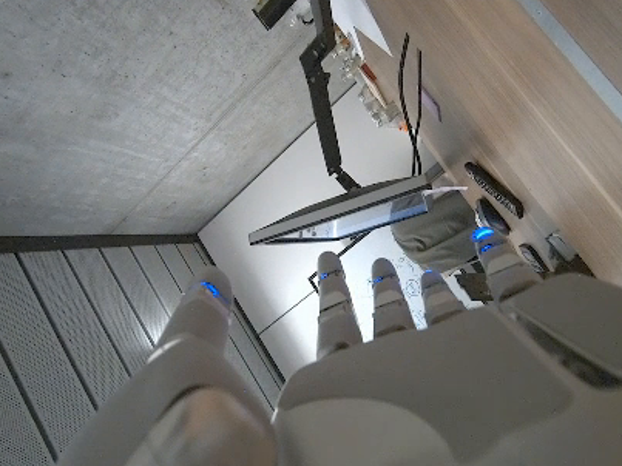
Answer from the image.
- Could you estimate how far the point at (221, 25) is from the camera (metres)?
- 1.34 m.
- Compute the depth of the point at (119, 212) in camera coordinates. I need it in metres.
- 1.86 m.
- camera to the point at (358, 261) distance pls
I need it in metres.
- 2.08 m.
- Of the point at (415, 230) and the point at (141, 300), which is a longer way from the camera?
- The point at (141, 300).
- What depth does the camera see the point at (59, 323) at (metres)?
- 1.44 m.
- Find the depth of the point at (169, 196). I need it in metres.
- 2.04 m.
